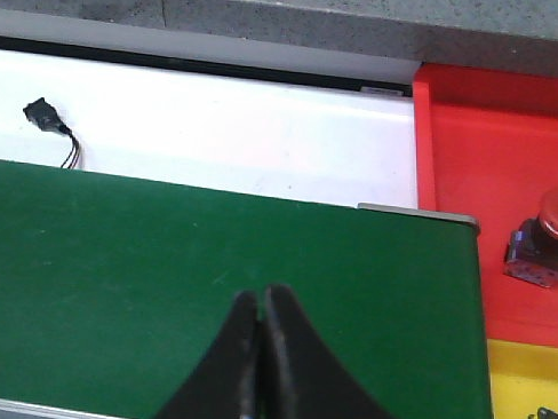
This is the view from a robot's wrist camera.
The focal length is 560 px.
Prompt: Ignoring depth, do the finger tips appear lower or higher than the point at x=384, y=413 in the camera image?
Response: Higher

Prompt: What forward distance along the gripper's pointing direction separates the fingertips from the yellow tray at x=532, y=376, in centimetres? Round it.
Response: 20cm

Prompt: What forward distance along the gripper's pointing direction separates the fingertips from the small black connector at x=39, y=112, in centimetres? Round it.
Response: 37cm

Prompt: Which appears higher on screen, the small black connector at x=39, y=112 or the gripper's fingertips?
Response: The small black connector at x=39, y=112

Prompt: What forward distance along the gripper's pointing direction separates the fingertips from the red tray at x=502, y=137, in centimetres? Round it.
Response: 37cm

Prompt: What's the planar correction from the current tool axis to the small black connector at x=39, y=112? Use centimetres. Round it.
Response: 19cm left, 4cm down

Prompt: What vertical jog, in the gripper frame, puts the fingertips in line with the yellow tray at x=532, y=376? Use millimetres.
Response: 176mm down

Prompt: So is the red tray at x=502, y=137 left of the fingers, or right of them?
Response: Right

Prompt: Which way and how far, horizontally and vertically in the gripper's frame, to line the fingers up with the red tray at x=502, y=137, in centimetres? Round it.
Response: 21cm right, 7cm down

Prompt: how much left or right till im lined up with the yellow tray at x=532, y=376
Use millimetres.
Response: 175mm right

